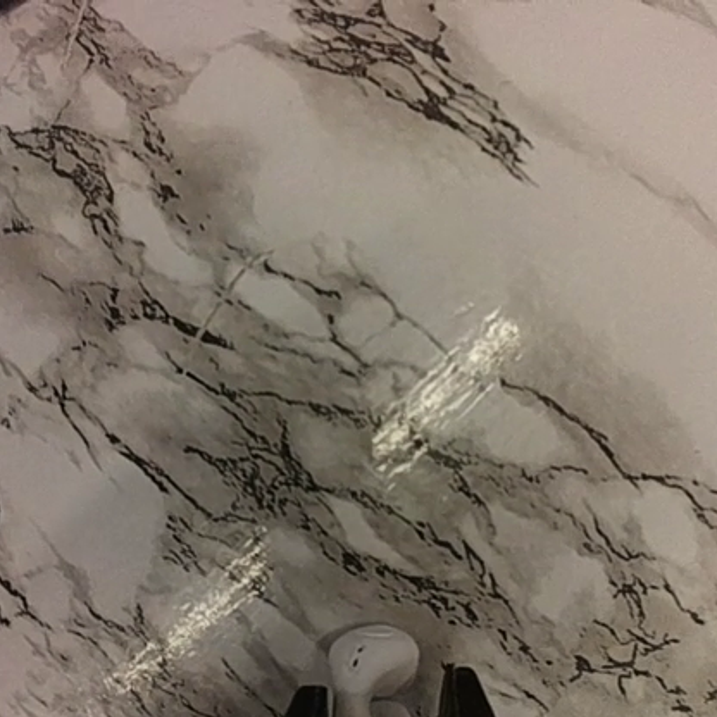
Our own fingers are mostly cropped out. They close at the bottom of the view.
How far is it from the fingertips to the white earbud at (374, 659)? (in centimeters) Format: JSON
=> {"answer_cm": 1.4}
